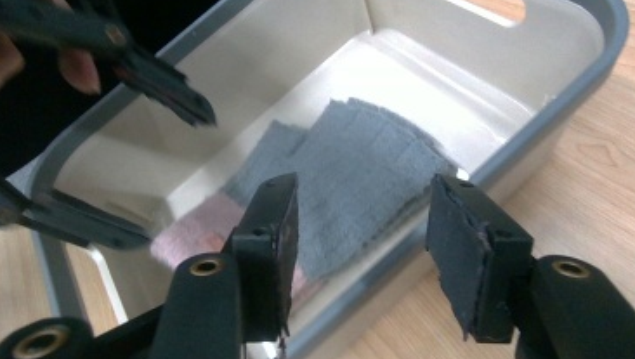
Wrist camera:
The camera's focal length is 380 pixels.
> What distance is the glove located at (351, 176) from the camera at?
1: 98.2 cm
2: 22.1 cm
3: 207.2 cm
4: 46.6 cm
2
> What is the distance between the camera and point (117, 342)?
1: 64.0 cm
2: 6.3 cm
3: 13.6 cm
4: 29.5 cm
2
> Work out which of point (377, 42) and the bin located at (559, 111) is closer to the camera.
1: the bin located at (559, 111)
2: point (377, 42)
1
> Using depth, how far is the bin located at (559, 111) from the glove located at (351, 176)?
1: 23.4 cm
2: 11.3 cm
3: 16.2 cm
2
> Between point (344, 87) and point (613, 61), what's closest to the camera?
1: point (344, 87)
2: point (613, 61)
2
